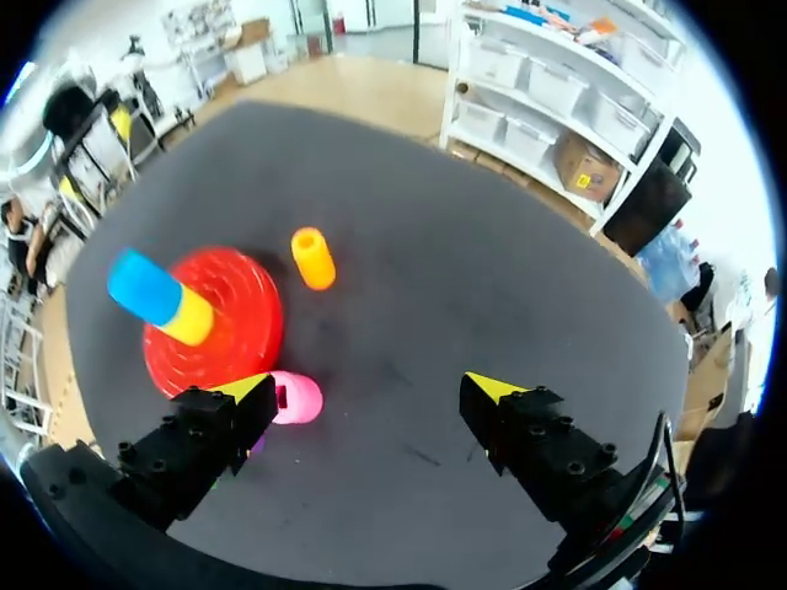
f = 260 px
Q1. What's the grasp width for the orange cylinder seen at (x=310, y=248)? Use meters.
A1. 0.028 m.

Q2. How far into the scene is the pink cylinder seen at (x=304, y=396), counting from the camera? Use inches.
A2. 6.3 in.

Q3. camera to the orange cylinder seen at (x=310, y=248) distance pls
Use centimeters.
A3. 19.8 cm.

